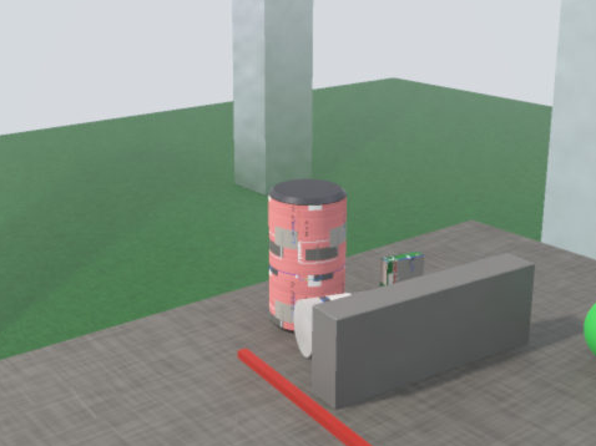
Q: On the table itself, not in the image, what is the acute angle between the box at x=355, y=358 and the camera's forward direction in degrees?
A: Approx. 56°.
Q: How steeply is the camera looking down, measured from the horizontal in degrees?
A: Approx. 19°.
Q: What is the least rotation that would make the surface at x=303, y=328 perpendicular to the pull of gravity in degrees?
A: Approx. 90°.
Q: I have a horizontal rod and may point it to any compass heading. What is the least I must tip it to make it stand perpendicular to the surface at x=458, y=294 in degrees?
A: Approx. 0°.
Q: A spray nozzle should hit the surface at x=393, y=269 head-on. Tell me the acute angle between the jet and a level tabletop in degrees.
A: Approx. 0°.
